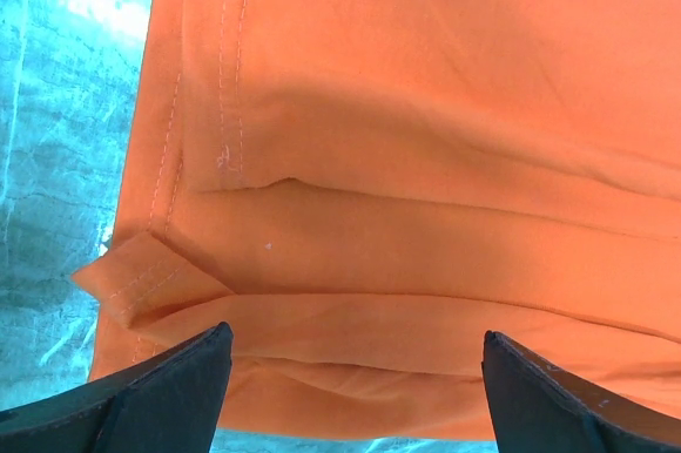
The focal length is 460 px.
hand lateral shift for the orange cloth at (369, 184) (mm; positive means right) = +3
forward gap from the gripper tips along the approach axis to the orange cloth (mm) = 62
